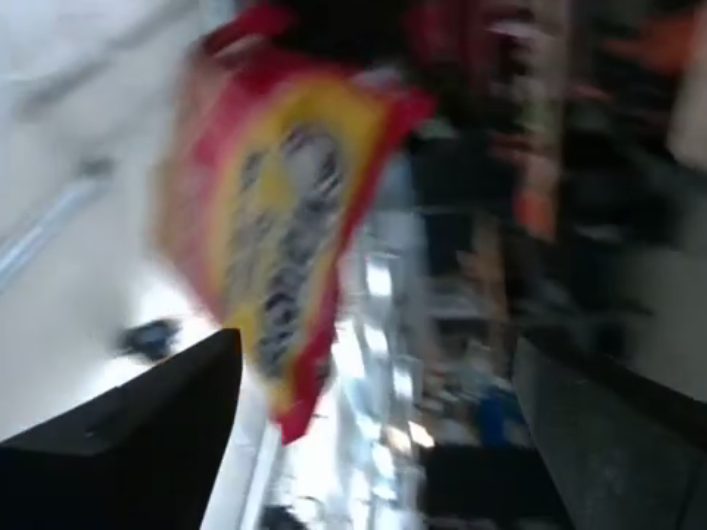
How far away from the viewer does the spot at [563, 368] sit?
I'd say 87 millimetres.
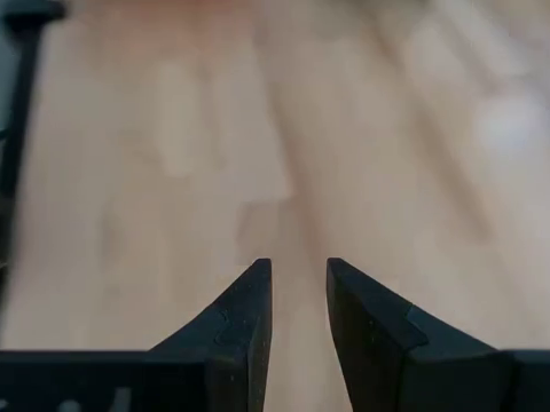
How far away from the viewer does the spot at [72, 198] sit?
I'd say 264 millimetres.
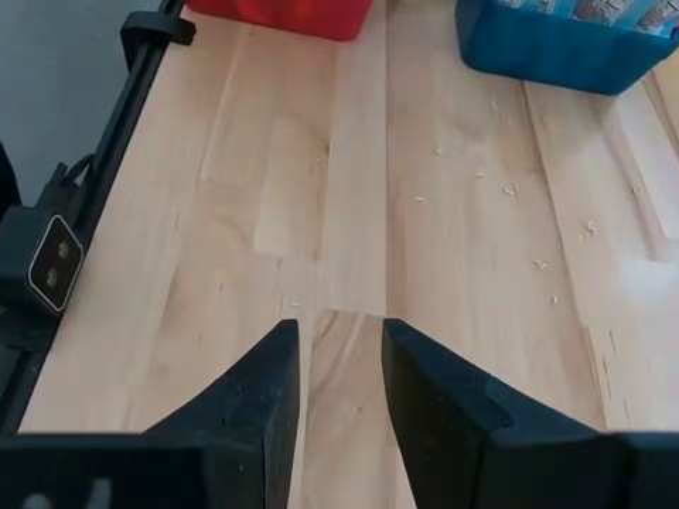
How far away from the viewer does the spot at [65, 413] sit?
I'd say 230 millimetres.
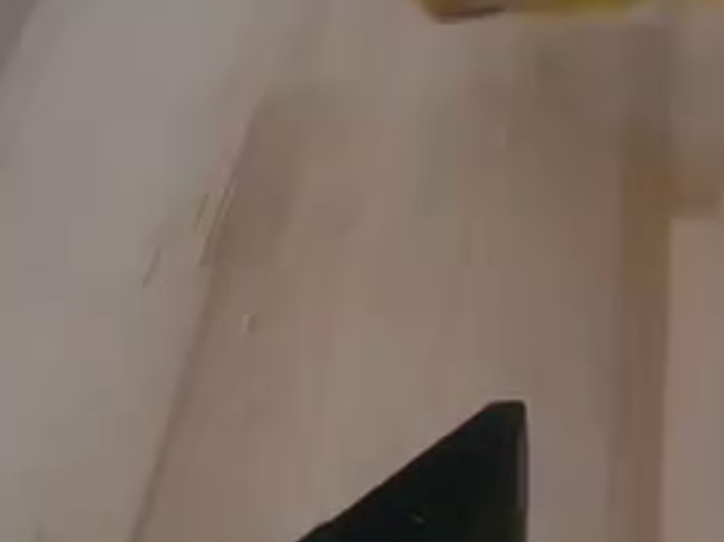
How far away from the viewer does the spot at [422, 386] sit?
I'd say 284 millimetres.
